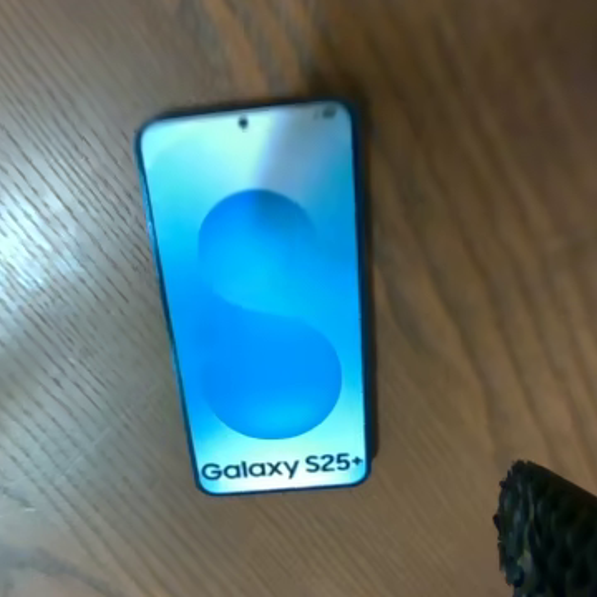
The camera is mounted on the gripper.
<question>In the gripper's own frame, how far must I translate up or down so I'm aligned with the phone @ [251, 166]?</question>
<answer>Up 32 mm.</answer>
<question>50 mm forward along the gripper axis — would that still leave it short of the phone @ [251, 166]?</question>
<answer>Yes.</answer>
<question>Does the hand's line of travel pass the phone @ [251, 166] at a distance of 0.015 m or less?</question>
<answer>No.</answer>
